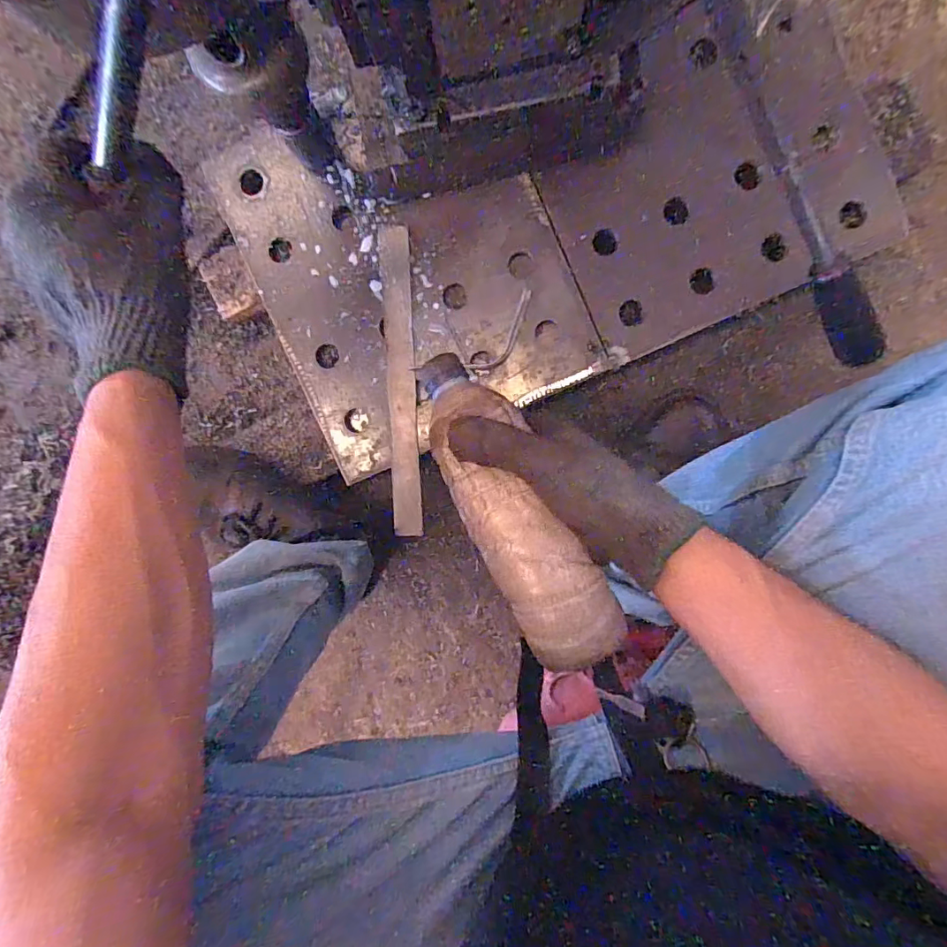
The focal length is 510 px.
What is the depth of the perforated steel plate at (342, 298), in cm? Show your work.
Edge pixels: (235, 142), (384, 470)
Physical size ≈ 37.2 cm
Apparent size = sqrt((384 - 235)^2 + (470 - 142)^2) = 360 px
Depth = focal length * physical size / apparent size = 510 * 37.2 / 360 = 52.7 cm
